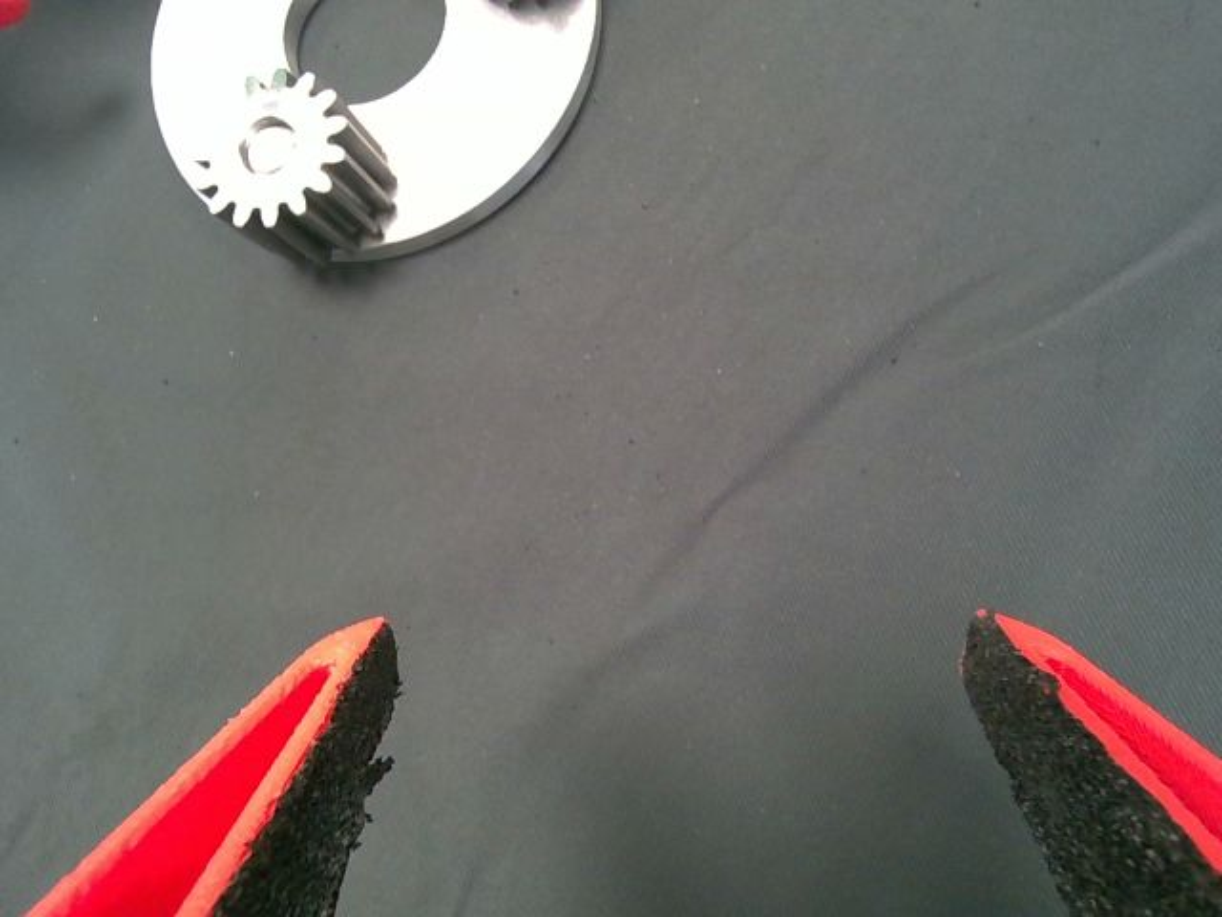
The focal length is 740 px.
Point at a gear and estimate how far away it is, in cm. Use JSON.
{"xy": [298, 161], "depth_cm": 17.6}
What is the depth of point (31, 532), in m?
0.206
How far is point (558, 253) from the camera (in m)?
0.198
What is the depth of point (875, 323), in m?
0.185
